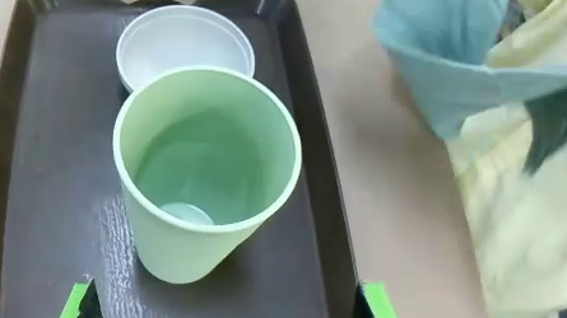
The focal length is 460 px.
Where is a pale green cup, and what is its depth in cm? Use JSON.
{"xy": [205, 140], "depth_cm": 28.3}
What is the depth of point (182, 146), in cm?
29.1
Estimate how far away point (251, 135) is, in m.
0.253
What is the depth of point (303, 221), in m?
0.376
